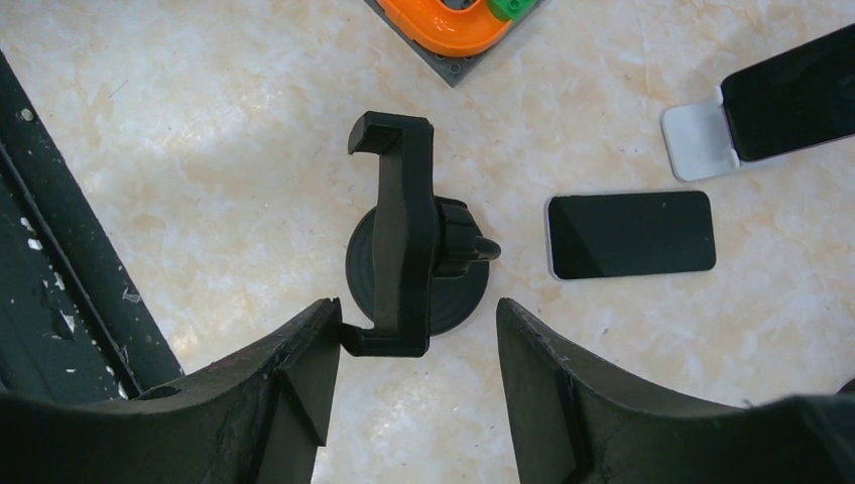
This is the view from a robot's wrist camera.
Looking through the camera, the glossy black rectangular phone near (633,234) is about 0.366 m away.
The glossy black rectangular phone near (633,234) measures 0.068 m across.
